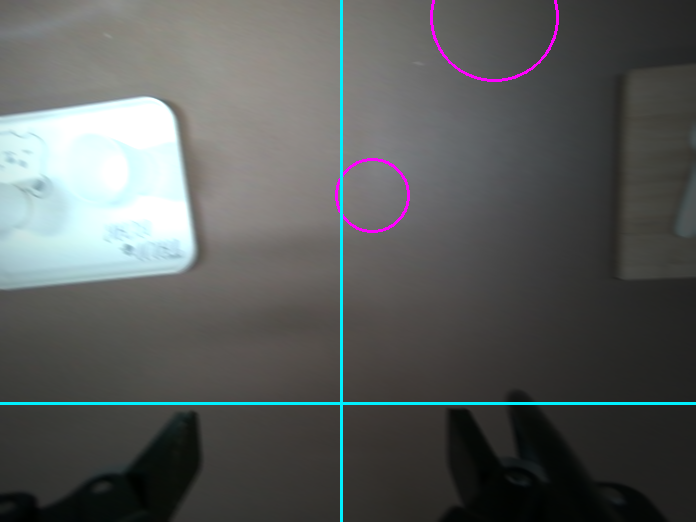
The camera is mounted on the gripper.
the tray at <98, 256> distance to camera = 56.0 centimeters.
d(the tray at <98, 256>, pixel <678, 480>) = 82.3 centimeters.
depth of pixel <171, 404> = 59.0 centimeters.
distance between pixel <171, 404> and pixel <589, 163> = 63.0 centimeters.
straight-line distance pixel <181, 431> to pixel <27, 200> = 58.5 centimeters.
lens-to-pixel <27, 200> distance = 55.8 centimeters.
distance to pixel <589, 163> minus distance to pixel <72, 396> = -10.6 centimeters.
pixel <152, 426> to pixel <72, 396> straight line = 12.5 centimeters.
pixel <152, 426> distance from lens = 59.8 centimeters.
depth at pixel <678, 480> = 54.9 centimeters.
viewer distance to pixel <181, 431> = 13.3 centimeters.
